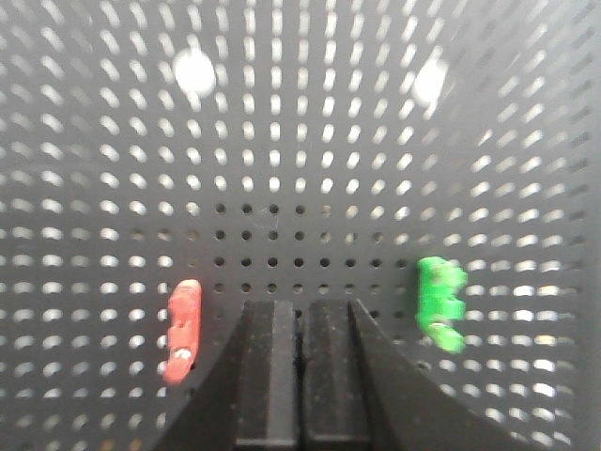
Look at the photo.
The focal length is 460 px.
How much farther the spot at (206,185) is than the spot at (435,431) from the camera: twenty-one centimetres.
The estimated depth of the red switch @ (184,331) from the camera is twenty-four centimetres.
Looking through the camera, the green switch @ (441,303) is about twenty-five centimetres away.
The estimated distance from the spot at (425,90) to the green switch @ (441,303) is twelve centimetres.
The distance from the camera to the spot at (62,91) comes out to twenty-six centimetres.
The spot at (425,90) lies at roughly twenty-eight centimetres from the camera.
